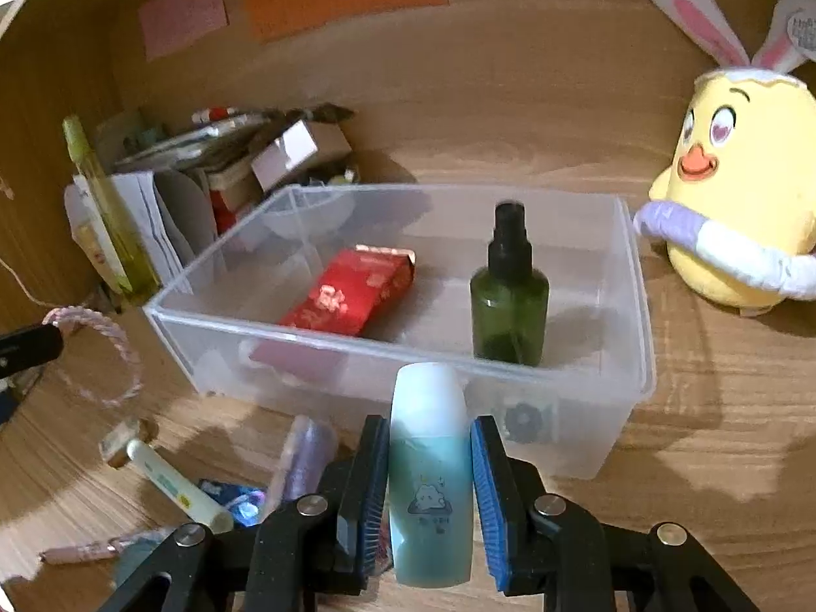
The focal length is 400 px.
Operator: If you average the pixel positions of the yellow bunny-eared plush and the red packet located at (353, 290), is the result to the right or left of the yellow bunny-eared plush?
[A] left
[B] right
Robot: A
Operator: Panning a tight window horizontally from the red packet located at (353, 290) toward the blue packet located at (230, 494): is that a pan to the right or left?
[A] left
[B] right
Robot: A
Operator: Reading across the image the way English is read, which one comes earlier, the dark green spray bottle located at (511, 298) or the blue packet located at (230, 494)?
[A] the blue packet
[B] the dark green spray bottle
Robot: A
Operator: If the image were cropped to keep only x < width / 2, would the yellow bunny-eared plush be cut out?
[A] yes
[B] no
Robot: A
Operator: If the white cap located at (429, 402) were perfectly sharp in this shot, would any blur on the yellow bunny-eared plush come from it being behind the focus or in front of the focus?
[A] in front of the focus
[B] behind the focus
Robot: B
